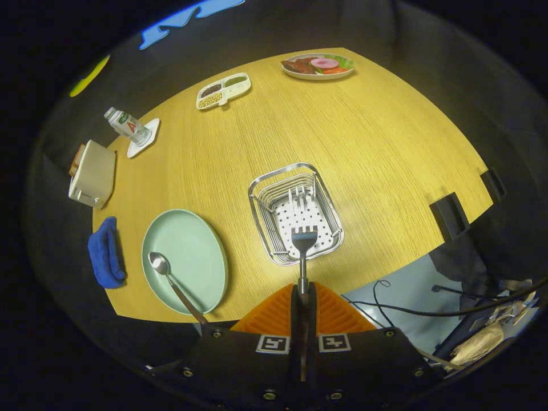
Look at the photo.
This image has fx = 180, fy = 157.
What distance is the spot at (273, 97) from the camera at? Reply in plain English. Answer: 36.4 centimeters or so.
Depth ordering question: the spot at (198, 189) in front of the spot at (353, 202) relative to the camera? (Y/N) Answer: N
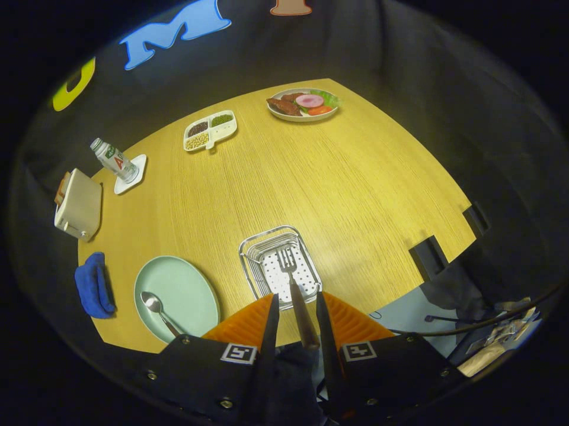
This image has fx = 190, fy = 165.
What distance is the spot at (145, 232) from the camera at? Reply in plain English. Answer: 35.1 centimeters or so.
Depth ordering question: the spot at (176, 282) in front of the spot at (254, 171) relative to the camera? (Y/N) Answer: Y
